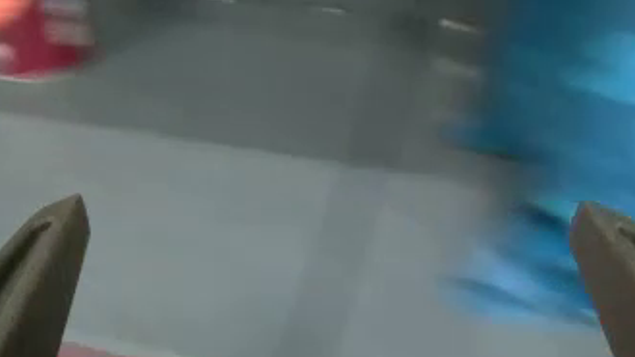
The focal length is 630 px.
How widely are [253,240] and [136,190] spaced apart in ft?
0.225

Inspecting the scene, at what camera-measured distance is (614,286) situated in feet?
0.364

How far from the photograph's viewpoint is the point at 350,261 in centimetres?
26.5

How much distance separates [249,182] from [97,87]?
0.137m

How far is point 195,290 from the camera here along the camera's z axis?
0.247 meters

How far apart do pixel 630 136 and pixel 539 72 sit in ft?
0.140

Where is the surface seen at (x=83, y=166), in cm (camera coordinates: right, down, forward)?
(-11.7, -0.6, 31.4)

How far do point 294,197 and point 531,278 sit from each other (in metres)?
0.112

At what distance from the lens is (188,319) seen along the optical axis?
23.4 centimetres

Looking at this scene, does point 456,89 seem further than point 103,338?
Yes

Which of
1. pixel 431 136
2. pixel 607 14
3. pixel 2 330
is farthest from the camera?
pixel 431 136

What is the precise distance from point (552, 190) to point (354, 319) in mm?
89

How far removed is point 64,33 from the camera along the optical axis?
1.273 feet

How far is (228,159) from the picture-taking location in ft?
1.071

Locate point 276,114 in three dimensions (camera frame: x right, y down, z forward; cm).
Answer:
(-2.4, -3.6, 36.7)

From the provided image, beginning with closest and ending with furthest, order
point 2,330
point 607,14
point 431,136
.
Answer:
point 2,330 < point 607,14 < point 431,136

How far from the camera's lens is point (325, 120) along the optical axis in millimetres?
364

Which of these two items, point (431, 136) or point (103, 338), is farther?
point (431, 136)

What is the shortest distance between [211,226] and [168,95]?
0.127 m

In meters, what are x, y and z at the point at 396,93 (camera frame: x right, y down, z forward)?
(0.048, -0.051, 0.394)

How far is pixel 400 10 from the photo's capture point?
17.80 inches

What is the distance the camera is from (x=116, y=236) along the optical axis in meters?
0.271
